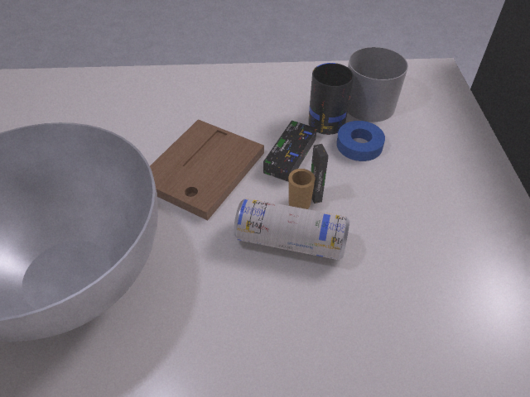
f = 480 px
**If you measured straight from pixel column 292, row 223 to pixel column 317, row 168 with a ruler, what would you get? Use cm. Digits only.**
8.4

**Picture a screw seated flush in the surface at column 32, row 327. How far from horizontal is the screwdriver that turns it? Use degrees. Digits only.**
6

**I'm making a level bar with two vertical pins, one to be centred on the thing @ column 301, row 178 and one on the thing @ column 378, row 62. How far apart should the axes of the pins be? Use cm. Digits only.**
24.6

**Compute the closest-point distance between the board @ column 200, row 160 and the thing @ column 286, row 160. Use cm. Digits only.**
1.7

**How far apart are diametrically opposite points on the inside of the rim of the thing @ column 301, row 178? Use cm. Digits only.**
2.5

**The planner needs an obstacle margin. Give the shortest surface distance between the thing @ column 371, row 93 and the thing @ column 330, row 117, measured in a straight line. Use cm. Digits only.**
1.1

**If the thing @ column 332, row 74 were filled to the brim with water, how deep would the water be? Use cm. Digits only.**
8.0

